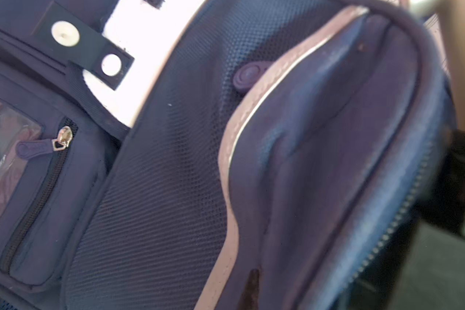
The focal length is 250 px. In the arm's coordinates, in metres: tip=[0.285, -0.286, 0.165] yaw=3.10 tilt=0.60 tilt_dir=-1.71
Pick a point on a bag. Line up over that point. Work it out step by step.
Bag: at (132, 264)
Going straight down, the gripper lands at: (264, 286)
Gap right in the image ≈ -0.075 m
Gap up in the image ≈ -0.009 m, after correcting for the viewing angle (in raw pixels, the point is above the landing spot)
Image right, in the arm's axes = (cos(yaw), sin(yaw)) = (cos(3.10), sin(3.10)) = (-0.999, 0.042)
Image up, in the arm's axes = (-sin(yaw), cos(yaw)) = (-0.042, -0.999)
Move = gap right × image right + gap up × image up = -0.075 × (-0.999, 0.042) + (-0.009) × (-0.042, -0.999) = (0.075, 0.006) m
Goal = tip + move = (0.285, -0.286) + (0.075, 0.006) = (0.360, -0.280) m
Distance to move = √(0.075² + 0.006²) = 0.075 m
Lined up to begin with (within 0.02 m)? 0.075 ≥ 0.02, so no
